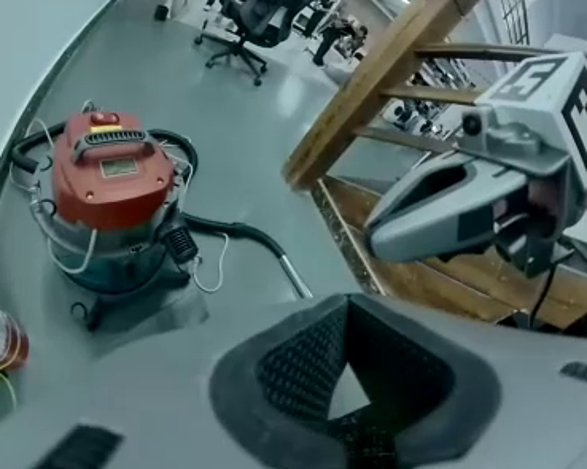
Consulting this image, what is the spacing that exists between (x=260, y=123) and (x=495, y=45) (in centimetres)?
136.9

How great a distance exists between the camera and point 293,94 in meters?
2.05

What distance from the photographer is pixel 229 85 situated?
1544 mm

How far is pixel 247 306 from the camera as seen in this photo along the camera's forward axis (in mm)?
828

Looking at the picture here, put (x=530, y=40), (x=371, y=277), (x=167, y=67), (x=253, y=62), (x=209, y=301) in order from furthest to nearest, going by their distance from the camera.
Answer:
(x=530, y=40)
(x=253, y=62)
(x=167, y=67)
(x=371, y=277)
(x=209, y=301)

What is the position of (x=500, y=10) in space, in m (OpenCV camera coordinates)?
(3.199, -3.466, 1.832)

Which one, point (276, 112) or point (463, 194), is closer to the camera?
point (463, 194)

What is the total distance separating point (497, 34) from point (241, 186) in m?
5.00

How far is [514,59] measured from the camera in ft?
1.38

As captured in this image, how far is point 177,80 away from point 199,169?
762 millimetres

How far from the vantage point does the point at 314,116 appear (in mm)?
2009

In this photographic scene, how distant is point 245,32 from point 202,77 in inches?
18.57

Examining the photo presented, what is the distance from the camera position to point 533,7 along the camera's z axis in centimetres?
185.7

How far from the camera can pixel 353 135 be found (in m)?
1.02

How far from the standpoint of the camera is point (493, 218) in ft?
0.35

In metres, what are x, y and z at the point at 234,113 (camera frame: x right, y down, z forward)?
(-0.393, -0.738, 1.386)

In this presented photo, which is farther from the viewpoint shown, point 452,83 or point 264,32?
point 452,83
